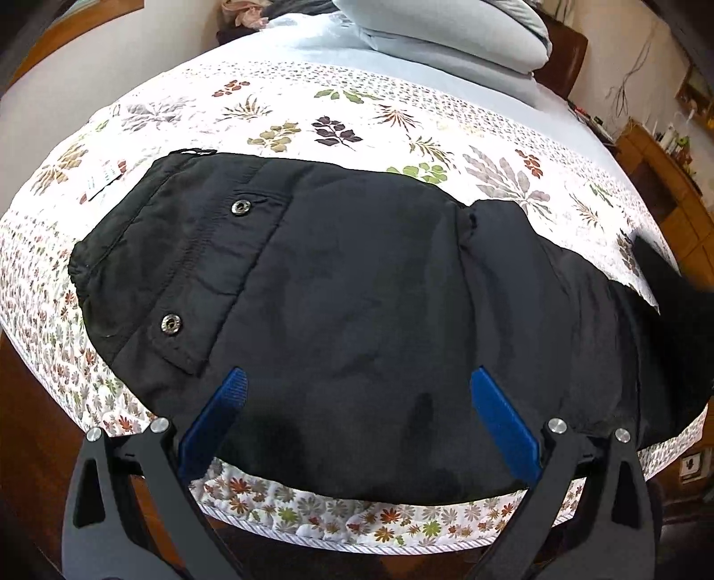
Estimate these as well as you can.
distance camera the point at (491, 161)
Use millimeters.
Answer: Around 343mm.
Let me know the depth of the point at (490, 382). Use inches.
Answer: Roughly 3.6in.
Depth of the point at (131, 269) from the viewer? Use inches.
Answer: Somewhere near 4.5in.
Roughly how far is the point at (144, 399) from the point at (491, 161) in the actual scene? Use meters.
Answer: About 0.465m.
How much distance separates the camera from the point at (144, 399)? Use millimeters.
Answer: Depth: 96mm.
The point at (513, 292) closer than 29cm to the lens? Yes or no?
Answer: Yes
